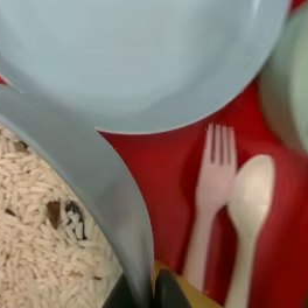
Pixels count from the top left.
> How far is the spot at (x=167, y=60) from me, looking through this camera?
a: 8.7 centimetres b: 5.5 centimetres c: 21.7 centimetres d: 13.8 centimetres
c
> Tell me the distance between the spot at (x=88, y=48) and the plate near (x=104, y=25). Give it in centimetres.
1.5 centimetres
> How much is the distance from the spot at (x=152, y=144) to the spot at (x=167, y=60)?
a: 1.6 centimetres b: 0.9 centimetres c: 2.8 centimetres d: 4.9 centimetres
d
> How far is it from the spot at (x=215, y=48) over to the spot at (x=236, y=153)?
a: 6.8 centimetres b: 24.3 centimetres c: 15.9 centimetres d: 10.4 centimetres
a
> Distance from camera: which is greater, the plate near (x=104, y=25) or the spot at (x=45, y=245)?
a: the spot at (x=45, y=245) b: the plate near (x=104, y=25)
b
> Compute the norm of the vector from the spot at (x=206, y=111) to the spot at (x=45, y=245).
a: 5.6 centimetres b: 24.2 centimetres c: 11.7 centimetres d: 50.1 centimetres
c
> I want to know how far the spot at (x=215, y=48) is from the camera.
a: 12.0 centimetres b: 22.4 centimetres c: 41.9 centimetres d: 6.4 centimetres
b
> Let me know the depth of the spot at (x=152, y=144).
a: 36.4 centimetres b: 22.3 centimetres
b
